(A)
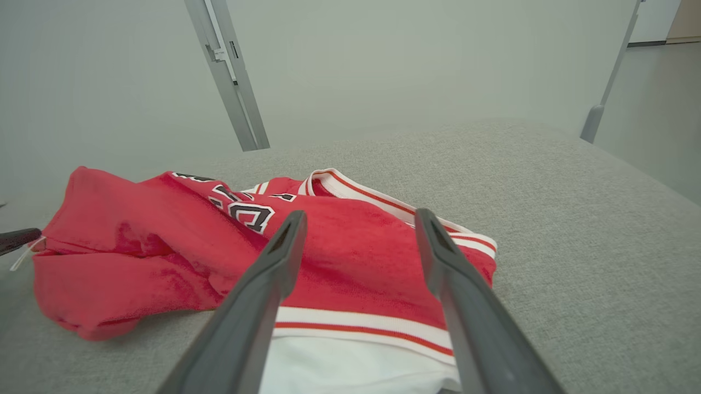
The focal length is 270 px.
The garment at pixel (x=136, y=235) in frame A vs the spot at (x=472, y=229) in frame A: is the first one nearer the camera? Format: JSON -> {"answer": true}
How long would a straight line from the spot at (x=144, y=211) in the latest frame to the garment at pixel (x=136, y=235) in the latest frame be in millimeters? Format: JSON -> {"answer_mm": 18}
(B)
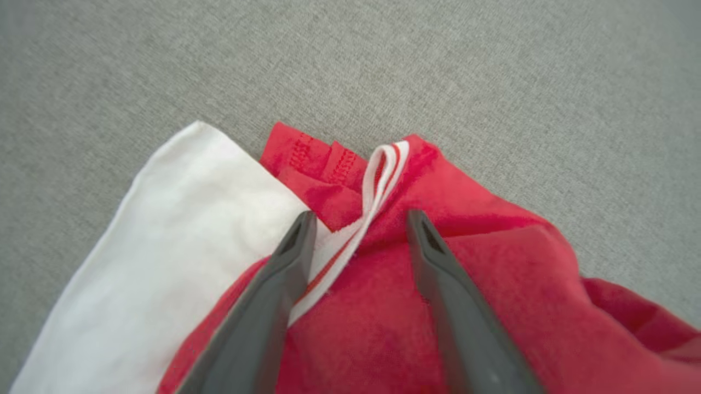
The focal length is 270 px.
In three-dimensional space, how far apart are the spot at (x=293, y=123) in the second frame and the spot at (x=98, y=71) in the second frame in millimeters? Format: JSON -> {"answer_mm": 91}
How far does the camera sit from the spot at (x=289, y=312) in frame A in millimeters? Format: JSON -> {"answer_mm": 170}
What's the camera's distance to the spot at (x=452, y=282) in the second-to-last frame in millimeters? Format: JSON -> {"answer_mm": 75}
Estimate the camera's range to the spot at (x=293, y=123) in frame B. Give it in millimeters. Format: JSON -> {"answer_mm": 126}
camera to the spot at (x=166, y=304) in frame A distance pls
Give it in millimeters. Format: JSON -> {"answer_mm": 172}
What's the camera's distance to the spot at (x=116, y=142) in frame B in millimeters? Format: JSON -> {"answer_mm": 117}
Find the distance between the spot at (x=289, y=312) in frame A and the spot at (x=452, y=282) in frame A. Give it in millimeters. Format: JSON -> {"answer_mm": 126}
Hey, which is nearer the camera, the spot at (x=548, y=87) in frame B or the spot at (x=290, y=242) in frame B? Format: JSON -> {"answer": "spot at (x=290, y=242) in frame B"}
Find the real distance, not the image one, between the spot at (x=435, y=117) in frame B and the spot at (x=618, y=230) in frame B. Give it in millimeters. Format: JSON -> {"answer_mm": 127}
